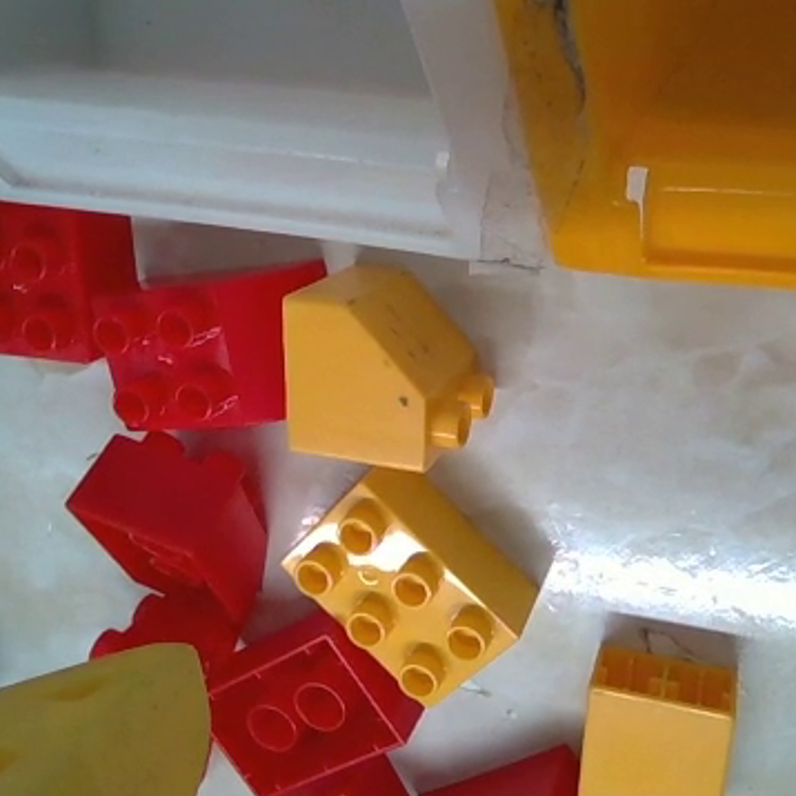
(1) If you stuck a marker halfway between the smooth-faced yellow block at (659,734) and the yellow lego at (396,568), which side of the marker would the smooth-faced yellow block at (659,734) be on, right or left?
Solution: Right.
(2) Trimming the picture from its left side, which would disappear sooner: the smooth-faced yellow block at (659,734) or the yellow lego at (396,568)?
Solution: The yellow lego.
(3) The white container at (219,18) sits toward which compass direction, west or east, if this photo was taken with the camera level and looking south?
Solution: East.
